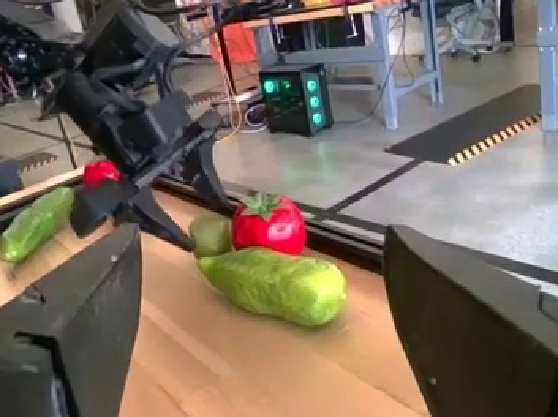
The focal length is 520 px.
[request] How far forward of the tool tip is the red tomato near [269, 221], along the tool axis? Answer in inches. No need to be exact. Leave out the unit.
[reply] 12
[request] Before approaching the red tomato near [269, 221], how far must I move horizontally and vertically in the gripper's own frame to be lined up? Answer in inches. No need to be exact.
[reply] right 1 and down 6
